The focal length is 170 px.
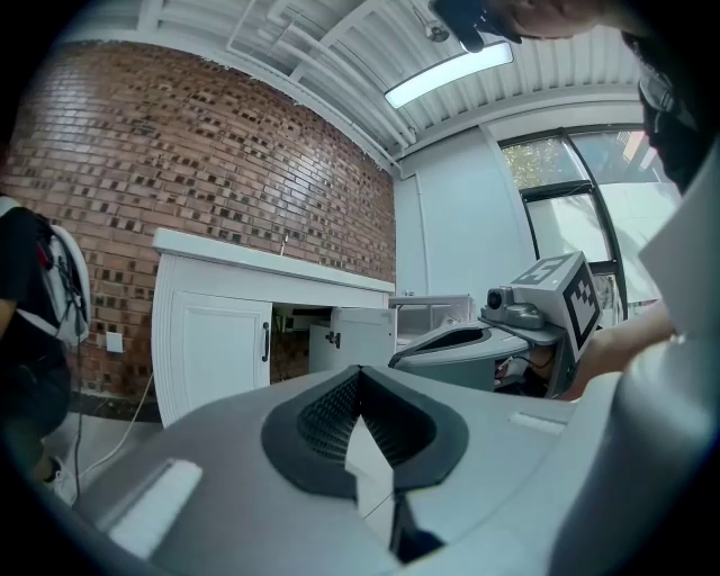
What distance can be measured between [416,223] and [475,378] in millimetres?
2116

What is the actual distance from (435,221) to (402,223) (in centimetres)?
46.5

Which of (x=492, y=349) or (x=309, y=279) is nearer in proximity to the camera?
(x=492, y=349)

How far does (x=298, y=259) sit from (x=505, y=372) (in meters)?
1.165

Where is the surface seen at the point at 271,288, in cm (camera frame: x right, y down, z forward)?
(-28.6, 0.9, 51.1)

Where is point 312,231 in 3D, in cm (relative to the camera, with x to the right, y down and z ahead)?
(-35.8, -40.7, 120.3)

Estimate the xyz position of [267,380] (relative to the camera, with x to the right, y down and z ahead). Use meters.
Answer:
(-0.302, 0.309, 0.468)

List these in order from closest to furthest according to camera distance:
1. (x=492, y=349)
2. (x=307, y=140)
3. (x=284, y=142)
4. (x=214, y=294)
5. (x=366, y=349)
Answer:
1. (x=492, y=349)
2. (x=214, y=294)
3. (x=366, y=349)
4. (x=284, y=142)
5. (x=307, y=140)

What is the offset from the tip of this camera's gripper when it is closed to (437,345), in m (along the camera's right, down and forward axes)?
(0.064, 0.003, 0.037)

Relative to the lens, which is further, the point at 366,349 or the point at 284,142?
the point at 284,142

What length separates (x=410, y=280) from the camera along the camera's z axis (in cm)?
190.9

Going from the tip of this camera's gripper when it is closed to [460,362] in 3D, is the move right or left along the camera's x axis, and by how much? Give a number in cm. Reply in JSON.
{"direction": "right", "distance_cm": 5.9}

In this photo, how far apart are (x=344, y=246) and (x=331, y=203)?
0.401 meters

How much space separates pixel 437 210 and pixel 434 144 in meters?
1.110

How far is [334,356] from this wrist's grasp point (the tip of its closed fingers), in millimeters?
625

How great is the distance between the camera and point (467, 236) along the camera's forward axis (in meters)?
1.514

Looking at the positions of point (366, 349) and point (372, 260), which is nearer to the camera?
point (366, 349)

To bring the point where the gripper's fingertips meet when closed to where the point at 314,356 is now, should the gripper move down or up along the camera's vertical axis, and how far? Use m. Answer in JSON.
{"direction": "down", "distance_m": 0.295}

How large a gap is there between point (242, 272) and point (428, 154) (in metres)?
2.626

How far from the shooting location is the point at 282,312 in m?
0.764

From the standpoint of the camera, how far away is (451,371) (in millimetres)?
99

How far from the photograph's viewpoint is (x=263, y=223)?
92.8cm

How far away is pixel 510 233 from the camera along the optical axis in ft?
4.056

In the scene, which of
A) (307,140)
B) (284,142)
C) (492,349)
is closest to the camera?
(492,349)

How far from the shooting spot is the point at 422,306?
1.711 meters

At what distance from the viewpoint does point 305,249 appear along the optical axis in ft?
3.760

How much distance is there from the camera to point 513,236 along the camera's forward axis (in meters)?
1.214
